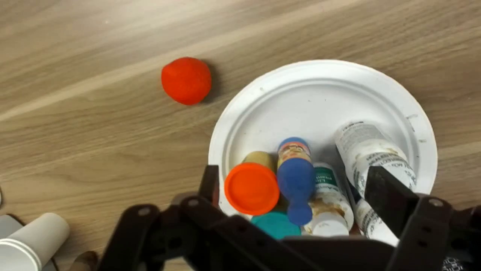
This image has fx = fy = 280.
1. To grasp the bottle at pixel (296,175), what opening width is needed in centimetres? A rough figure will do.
3 cm
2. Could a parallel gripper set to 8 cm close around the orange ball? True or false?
true
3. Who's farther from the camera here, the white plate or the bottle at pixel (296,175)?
the white plate
